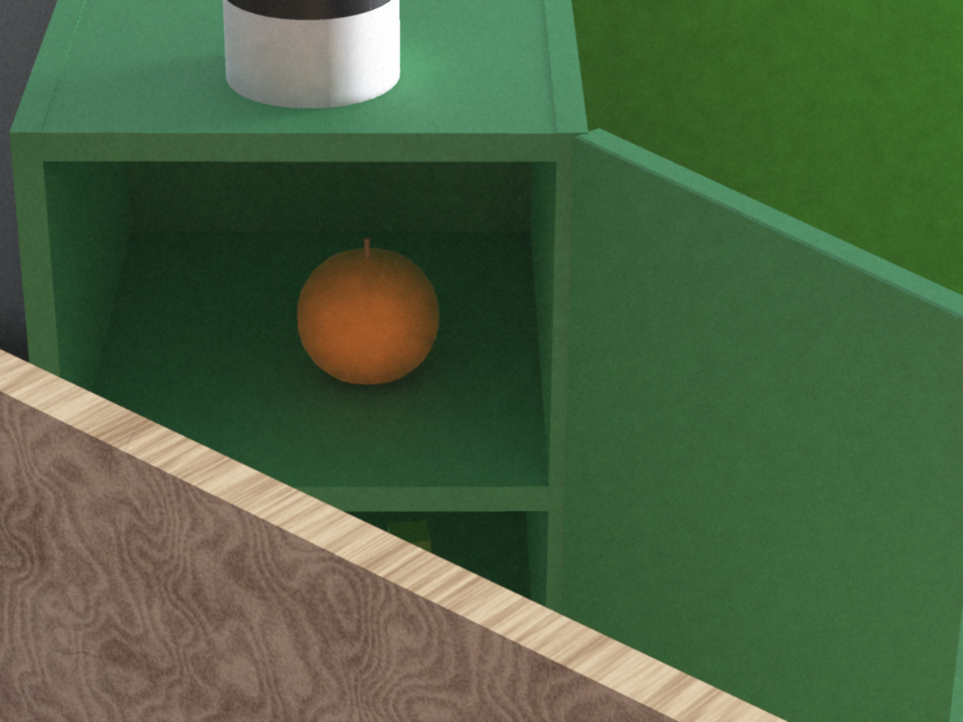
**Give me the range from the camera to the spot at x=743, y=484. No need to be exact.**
1.06 m

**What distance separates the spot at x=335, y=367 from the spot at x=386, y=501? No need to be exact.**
0.09 m

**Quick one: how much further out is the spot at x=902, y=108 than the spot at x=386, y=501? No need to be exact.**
0.72 m

